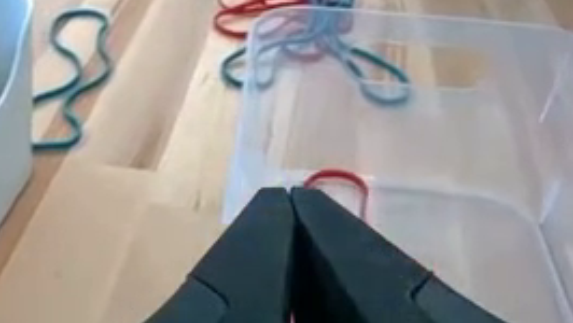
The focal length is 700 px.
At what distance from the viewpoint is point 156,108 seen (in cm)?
35.4

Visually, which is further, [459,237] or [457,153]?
[457,153]

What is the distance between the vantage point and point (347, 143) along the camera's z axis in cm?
34.5

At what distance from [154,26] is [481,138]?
0.203 meters

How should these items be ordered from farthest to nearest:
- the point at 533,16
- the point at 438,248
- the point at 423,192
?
the point at 533,16 > the point at 423,192 > the point at 438,248

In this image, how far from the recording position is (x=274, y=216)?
0.094 metres

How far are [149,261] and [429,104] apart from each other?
18.1 centimetres

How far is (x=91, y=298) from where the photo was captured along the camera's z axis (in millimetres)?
257

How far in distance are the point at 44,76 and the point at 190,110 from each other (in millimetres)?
85

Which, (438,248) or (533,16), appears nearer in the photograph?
(438,248)

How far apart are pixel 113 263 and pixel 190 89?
0.128 m

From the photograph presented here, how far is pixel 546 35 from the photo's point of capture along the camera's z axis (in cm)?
27.8

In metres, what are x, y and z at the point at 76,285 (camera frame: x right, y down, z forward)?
(-0.079, 0.046, 0.261)

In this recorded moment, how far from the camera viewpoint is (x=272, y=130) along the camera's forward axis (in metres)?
0.347

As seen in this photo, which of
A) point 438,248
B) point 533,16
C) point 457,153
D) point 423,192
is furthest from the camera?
point 533,16

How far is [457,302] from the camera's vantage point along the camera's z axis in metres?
0.072

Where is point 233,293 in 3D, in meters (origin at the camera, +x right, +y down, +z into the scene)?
(-0.005, 0.013, 0.071)

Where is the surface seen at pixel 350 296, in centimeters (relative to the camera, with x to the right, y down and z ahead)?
(0.6, 1.3, 7.3)

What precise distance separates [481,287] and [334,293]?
0.708 feet

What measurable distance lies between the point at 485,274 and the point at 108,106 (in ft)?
0.641

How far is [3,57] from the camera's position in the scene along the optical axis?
284mm

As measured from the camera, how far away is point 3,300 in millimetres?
252

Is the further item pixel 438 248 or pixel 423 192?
pixel 423 192
